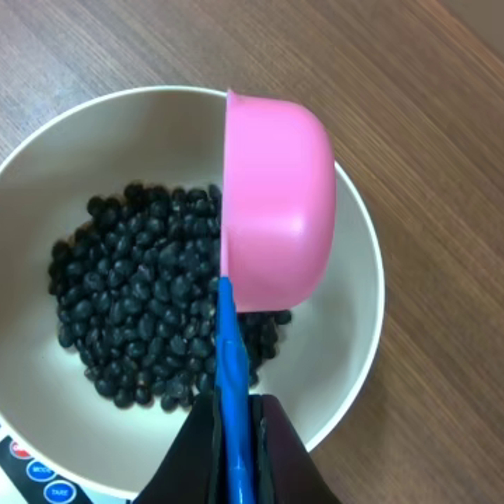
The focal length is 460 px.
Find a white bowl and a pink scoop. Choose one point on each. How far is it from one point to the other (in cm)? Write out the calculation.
White bowl: pixel (143, 133), depth ≈ 21.7 cm
Pink scoop: pixel (277, 149), depth ≈ 12.2 cm
Gap in the image plane ≈ 6.3 cm
Depth gap = 21.7 - 12.2 = 9.5 cm
Straight-line distance = √(gap in the image plane² + depth gap²) = √(6.3² + 9.5²) = 11.4 cm
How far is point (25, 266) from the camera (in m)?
0.208
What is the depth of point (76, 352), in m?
0.219
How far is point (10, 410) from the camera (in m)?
0.161
